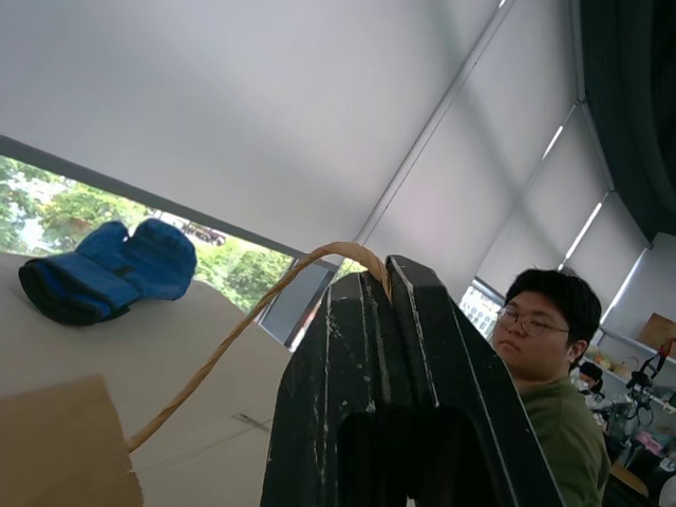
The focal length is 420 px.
- Between the point at (436, 129) and the point at (287, 204), which is at greater depth?
= point at (436, 129)
- Depth to the point at (105, 92), please. Report lengths in m. A rough figure will do. Leave out the unit.
= 0.65
- Depth-wise, which is further back, the point at (420, 316) or the point at (571, 297)?
= point at (571, 297)
- Which is nearer in depth, the point at (191, 259) or the point at (400, 358)?
= point at (400, 358)
- How far off is the point at (436, 129) from the point at (105, 92), in m? A rough figure will do. Leave out the unit.
= 1.17
